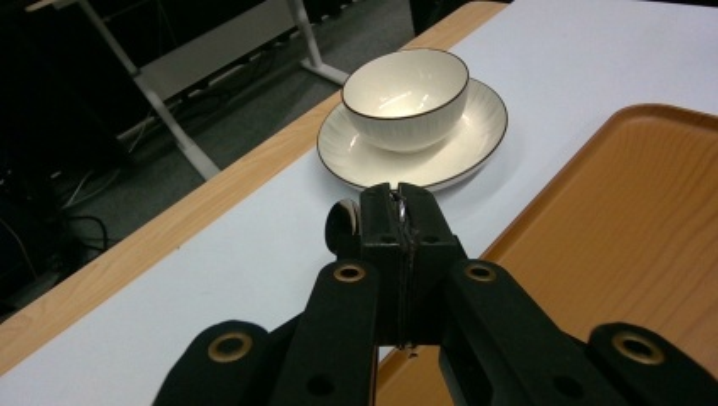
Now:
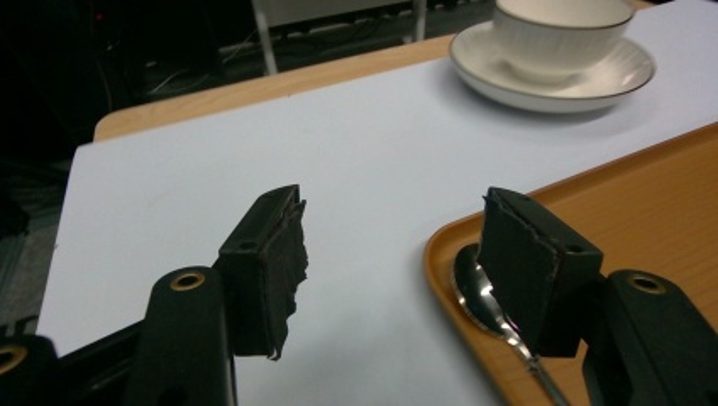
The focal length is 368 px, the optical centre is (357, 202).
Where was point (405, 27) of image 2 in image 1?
[300, 49]
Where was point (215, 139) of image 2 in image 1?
[113, 337]
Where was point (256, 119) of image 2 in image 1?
[150, 292]
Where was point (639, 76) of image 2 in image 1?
[497, 125]
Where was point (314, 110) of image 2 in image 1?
[206, 260]
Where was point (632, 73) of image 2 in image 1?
[491, 119]
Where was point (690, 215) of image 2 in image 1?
[574, 280]
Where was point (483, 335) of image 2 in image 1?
out of view
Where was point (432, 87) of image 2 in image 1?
[317, 186]
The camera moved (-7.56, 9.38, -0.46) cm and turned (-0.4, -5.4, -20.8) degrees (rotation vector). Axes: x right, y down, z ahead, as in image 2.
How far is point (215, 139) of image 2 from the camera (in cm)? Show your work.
In image 1: (113, 337)
Lens distortion: small
Corrected for the turn = (113, 337) rotated by (0.4, 5.4, 20.8) degrees = (131, 243)
Shift in y = 243 − 139 = 104 px
Pixels from centre = 243 − 202 = 41 px
Depth = (focal length × move down − pixels from centre × move ahead) ÷ shift = (368 × 9.38 − 41 × (-0.46)) ÷ 104 = (3451.84 − (-18.86)) ÷ 104 = 3470.7 ÷ 104 = 33.4 cm
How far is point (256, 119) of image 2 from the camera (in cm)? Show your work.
In image 1: (150, 292)
Lens distortion: small
Corrected for the turn = (150, 292) rotated by (0.4, 5.4, 20.8) degrees = (176, 216)
Shift in y = 216 − 119 = 97 px
Pixels from centre = 216 − 202 = 14 px
Depth = (focal length × move down − pixels from centre × move ahead) ÷ shift = (368 × 9.38 − 14 × (-0.46)) ÷ 97 = (3451.84 − (-6.44)) ÷ 97 = 3458.28 ÷ 97 = 35.7 cm
